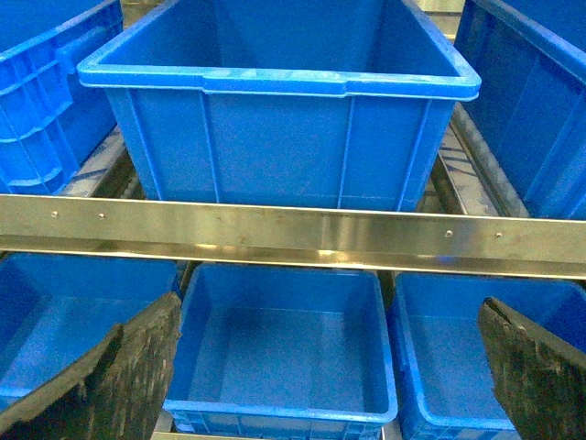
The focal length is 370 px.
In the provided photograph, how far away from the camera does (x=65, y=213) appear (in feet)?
1.252

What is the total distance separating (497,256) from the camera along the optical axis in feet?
1.271

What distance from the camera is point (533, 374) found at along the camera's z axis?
8.0 centimetres

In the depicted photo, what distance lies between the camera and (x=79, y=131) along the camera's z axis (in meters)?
0.482

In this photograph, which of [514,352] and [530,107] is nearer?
[514,352]

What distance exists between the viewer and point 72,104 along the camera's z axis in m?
0.467

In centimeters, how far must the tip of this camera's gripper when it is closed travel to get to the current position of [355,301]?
81.4

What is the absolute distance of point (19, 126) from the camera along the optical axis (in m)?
0.396

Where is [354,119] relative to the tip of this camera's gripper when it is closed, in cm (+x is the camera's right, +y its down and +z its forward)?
(5.0, -12.0, 24.5)

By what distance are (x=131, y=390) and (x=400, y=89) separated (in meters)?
0.313

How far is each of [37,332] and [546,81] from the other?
1083 mm

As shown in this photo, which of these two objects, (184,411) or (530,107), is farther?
(184,411)

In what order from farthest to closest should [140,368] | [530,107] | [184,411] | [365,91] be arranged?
[184,411]
[530,107]
[365,91]
[140,368]

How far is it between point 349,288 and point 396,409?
0.998 feet

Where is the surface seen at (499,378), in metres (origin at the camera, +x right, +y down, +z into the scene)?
(0.052, 0.039, 0.091)

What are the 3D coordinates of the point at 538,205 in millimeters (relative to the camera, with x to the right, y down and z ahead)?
(284, -21, 417)

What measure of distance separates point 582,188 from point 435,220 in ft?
0.590

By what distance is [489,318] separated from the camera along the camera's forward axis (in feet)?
0.313

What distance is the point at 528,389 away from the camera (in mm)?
82

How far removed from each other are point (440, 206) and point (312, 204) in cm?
20.0

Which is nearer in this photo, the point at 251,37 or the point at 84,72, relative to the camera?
the point at 84,72

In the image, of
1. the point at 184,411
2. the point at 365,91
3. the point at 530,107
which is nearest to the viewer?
the point at 365,91

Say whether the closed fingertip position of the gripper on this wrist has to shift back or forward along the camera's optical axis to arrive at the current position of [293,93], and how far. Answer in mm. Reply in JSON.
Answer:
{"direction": "forward", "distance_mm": 218}

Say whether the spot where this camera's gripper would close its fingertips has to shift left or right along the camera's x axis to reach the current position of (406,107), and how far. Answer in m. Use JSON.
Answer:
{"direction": "right", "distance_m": 0.098}

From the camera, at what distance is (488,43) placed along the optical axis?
0.572 metres

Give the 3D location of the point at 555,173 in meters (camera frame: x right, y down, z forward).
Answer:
(0.288, -0.055, 0.396)
